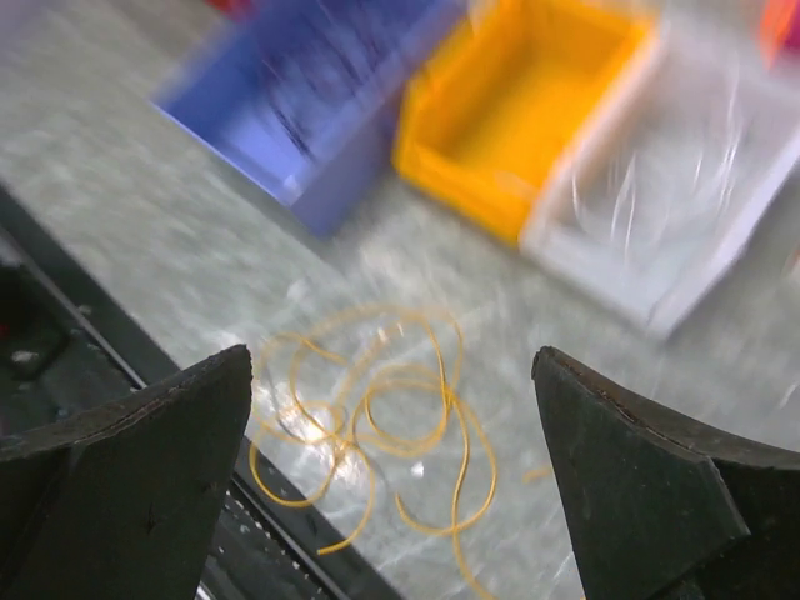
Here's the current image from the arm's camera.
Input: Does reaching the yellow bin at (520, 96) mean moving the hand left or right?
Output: right
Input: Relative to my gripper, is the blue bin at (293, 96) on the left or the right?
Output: left
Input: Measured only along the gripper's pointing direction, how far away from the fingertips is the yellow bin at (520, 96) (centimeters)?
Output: 33.6
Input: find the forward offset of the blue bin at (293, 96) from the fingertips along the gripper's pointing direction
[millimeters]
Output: 376
